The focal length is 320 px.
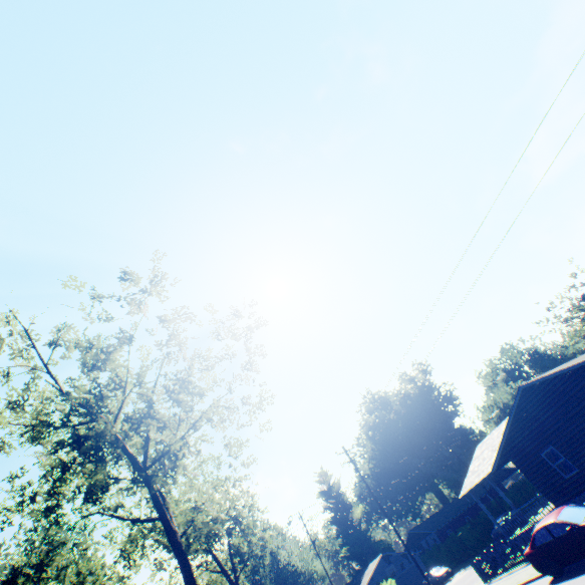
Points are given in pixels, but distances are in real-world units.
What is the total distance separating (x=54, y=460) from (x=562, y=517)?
25703 mm

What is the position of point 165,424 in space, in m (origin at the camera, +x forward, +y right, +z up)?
(16.82, -6.85, -7.22)

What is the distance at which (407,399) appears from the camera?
74.7 m

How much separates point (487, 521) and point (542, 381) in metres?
33.0

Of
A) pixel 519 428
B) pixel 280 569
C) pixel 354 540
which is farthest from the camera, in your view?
pixel 280 569

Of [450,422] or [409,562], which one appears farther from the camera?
[450,422]

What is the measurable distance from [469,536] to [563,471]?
24718 millimetres

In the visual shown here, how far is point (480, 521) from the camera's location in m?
39.7

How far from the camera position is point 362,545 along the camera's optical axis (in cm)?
5801

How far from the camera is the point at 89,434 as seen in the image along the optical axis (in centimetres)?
1546

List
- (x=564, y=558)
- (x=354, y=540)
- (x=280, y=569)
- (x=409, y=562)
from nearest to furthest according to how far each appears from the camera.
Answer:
(x=564, y=558)
(x=409, y=562)
(x=354, y=540)
(x=280, y=569)

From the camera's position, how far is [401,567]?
138 ft

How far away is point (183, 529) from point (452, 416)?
2491 inches

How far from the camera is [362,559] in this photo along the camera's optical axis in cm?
5696

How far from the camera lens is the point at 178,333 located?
2007cm

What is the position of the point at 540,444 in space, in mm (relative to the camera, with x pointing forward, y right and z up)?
(19651, 15303, -9539)

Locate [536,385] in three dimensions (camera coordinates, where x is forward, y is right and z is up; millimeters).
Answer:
(19609, 14911, -5883)

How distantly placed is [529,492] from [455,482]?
93.3 feet

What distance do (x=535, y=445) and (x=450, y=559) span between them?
38.4m

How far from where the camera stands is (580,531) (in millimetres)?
12235

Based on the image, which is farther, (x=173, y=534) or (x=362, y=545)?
(x=362, y=545)

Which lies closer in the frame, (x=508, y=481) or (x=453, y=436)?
(x=453, y=436)

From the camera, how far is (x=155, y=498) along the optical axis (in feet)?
54.6
